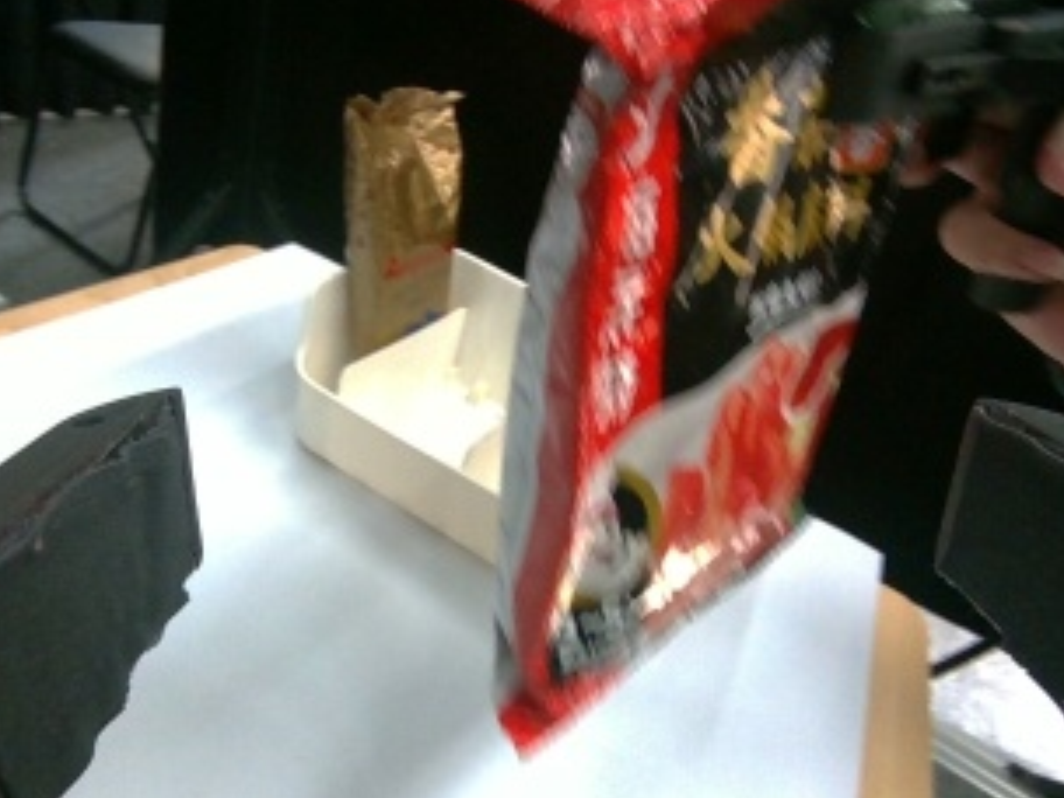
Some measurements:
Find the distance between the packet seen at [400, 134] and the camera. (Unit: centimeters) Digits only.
39.2
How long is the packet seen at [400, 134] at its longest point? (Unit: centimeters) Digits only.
13.1
